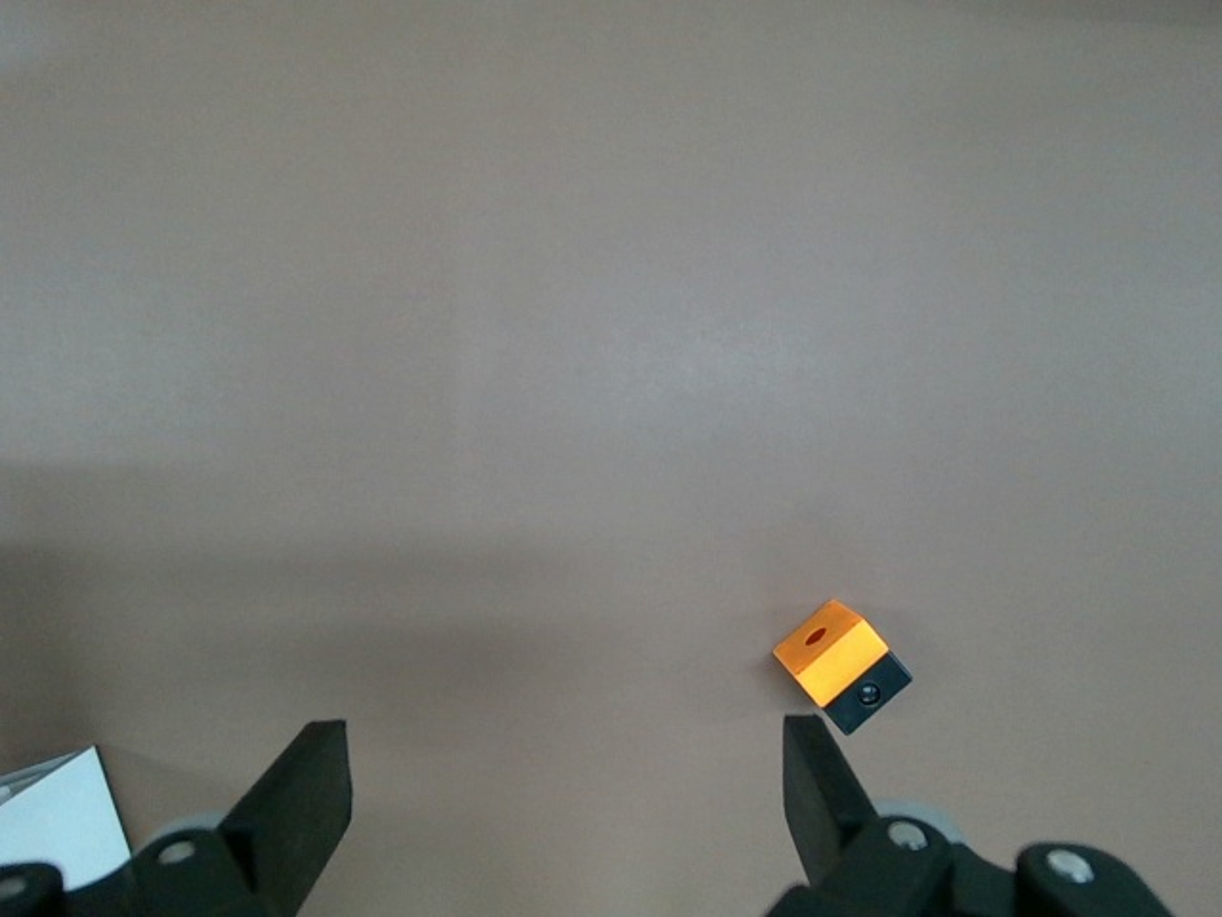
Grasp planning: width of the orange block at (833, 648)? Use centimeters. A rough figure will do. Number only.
7
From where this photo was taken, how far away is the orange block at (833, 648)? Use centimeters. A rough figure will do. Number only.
57
